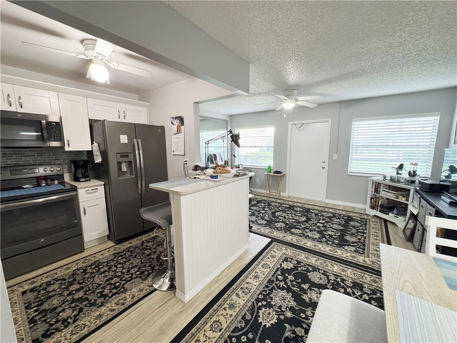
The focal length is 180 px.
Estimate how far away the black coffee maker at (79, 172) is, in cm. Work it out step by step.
Edge pixels: (79, 159), (82, 181)
Physical size: about 33.4 cm
Size in the image = sqrt((82 - 79)^2 + (181 - 159)^2) = 22 px
Depth = focal length * physical size / size in the image = 180 * 33.4 / 22 = 273.3 cm
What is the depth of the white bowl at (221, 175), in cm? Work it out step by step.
Edge pixels: (204, 173), (235, 173)
Physical size: about 34.4 cm
Size in the image = 235 - 204 = 31 px
Depth = focal length * physical size / size in the image = 180 * 34.4 / 31 = 199.7 cm
